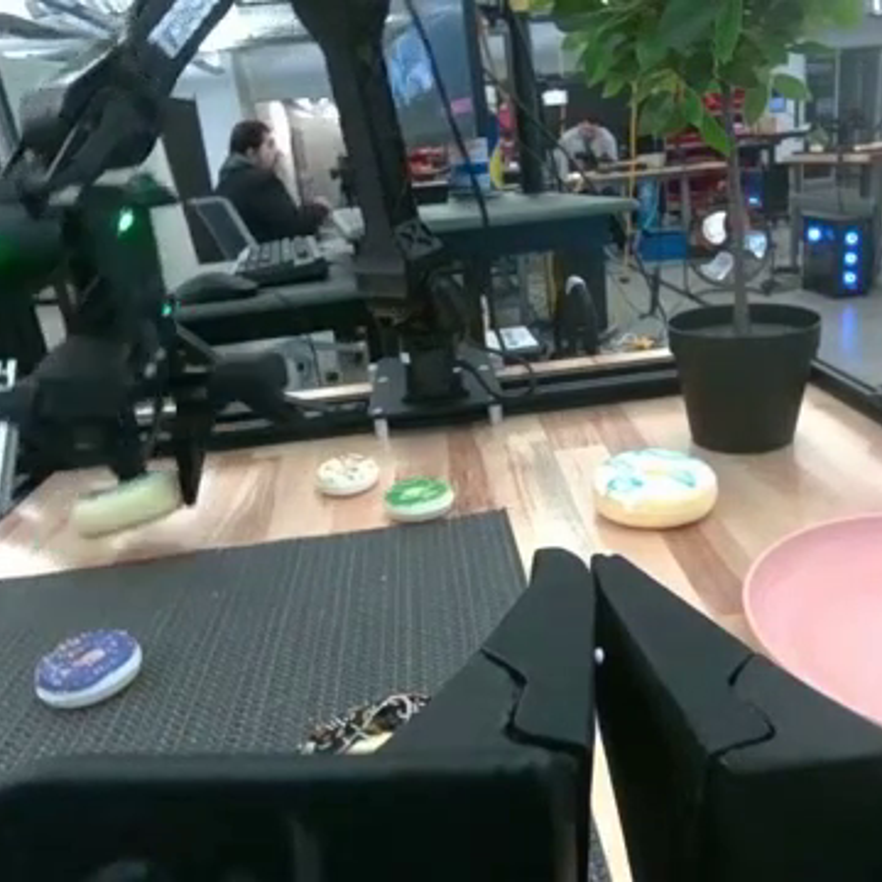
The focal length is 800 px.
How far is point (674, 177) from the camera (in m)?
3.789
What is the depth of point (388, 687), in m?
0.383
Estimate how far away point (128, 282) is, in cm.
48.2
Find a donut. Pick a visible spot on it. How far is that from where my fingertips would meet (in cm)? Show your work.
Where the fingertips would meet: at (591, 582), depth ≈ 10.9 cm
Donut: at (126, 505), depth ≈ 53.9 cm
Ahead = object depth − fingertip depth = 53.9 − 10.9 = 43.0 cm
Right of the fingertips ≈ -27.5 cm
Down from the fingertips ≈ 2.2 cm
Distance = √(ahead² + right² + down²) = √(43.0² + (-27.5)² + 2.2²) = 51.1 cm
